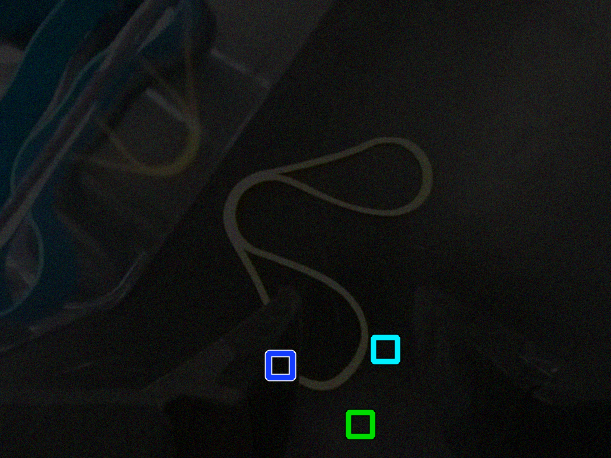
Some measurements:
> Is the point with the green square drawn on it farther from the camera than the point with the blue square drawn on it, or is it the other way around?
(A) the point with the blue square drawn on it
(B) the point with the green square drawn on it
B
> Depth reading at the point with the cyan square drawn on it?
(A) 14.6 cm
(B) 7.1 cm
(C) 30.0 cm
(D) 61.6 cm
A
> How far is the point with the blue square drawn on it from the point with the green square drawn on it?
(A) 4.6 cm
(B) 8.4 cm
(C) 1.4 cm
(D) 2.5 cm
B
